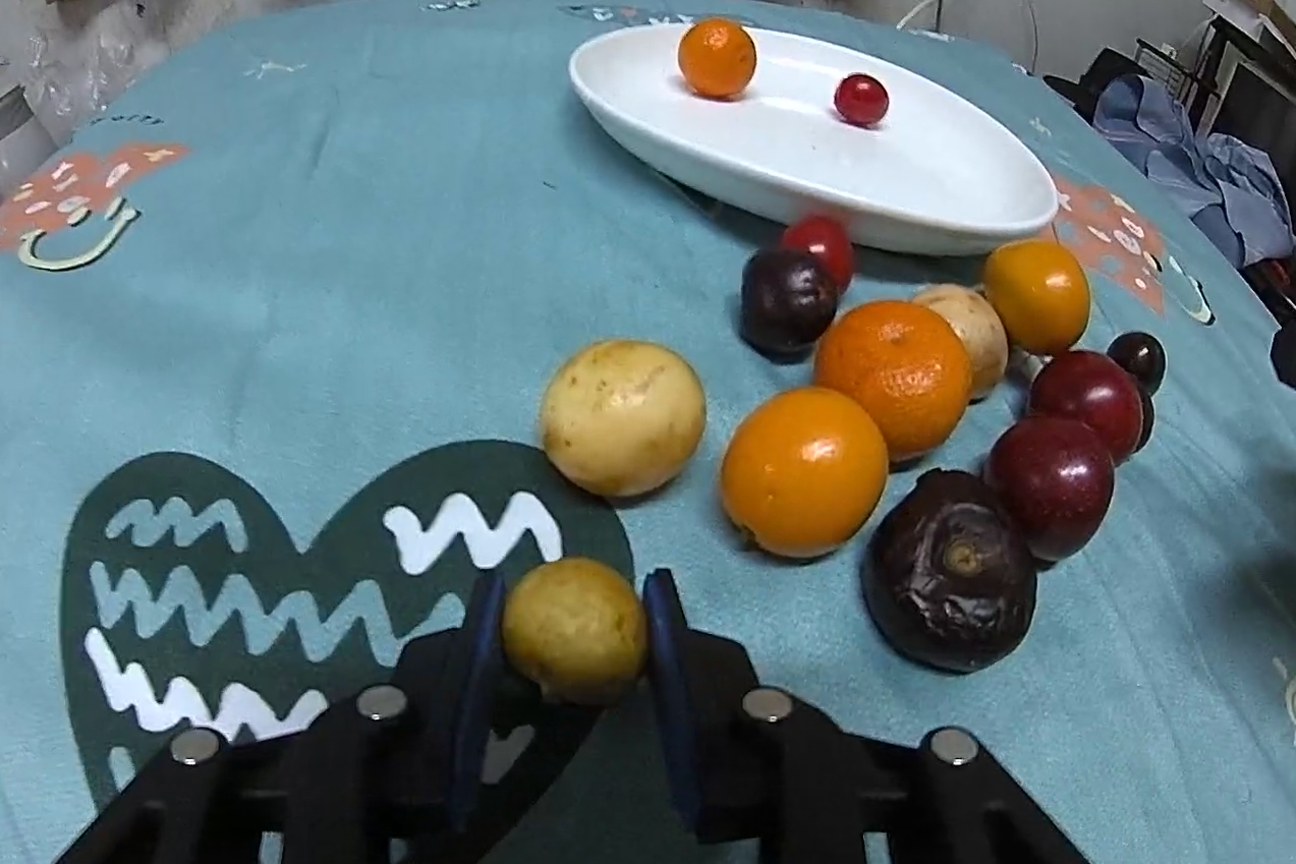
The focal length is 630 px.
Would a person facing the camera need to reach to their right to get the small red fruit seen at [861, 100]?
No.

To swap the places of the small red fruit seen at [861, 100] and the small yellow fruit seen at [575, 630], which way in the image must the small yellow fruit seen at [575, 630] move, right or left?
Right.

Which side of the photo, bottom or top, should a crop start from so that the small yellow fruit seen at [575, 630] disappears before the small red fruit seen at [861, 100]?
Bottom.

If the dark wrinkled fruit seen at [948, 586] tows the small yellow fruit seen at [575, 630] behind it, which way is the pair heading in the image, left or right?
Right.

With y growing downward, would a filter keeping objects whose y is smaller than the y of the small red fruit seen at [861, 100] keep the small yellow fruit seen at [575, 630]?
No.

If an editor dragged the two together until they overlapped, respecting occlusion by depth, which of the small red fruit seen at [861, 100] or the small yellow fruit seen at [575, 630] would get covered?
The small red fruit.

